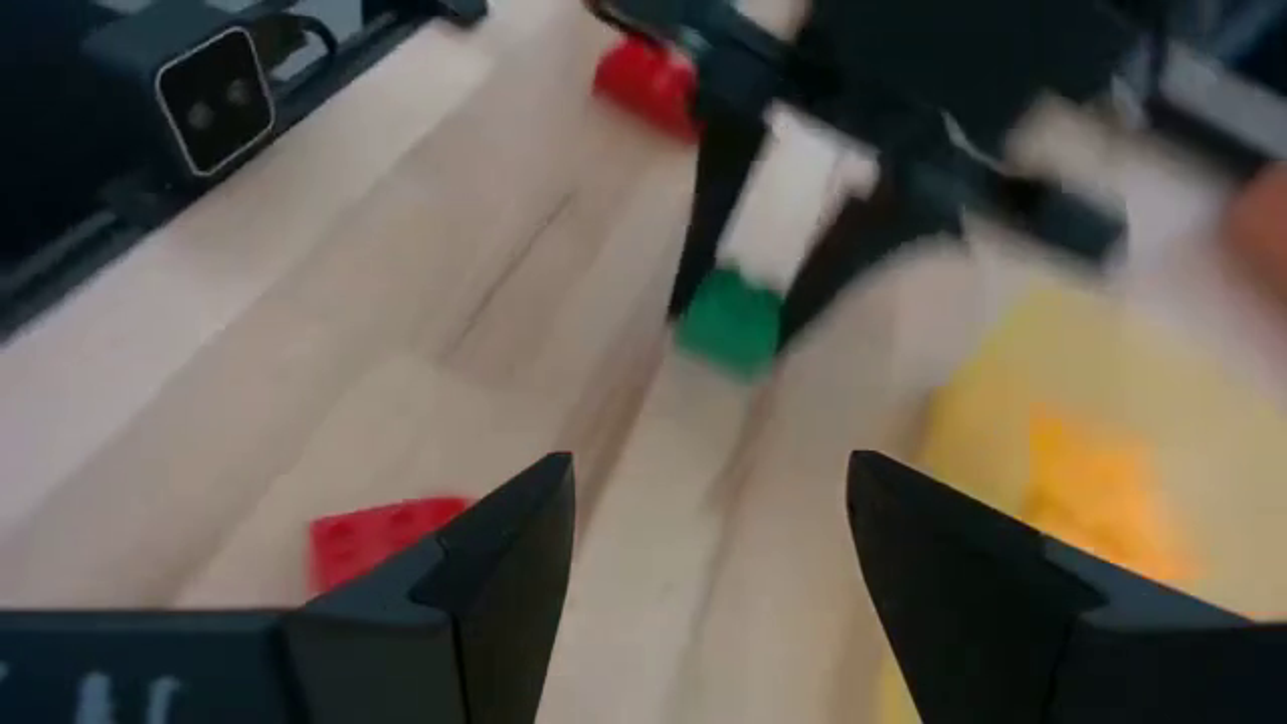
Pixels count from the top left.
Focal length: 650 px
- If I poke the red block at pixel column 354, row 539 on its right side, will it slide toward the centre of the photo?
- no
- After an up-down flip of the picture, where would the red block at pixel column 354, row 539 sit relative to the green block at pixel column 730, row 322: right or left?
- left
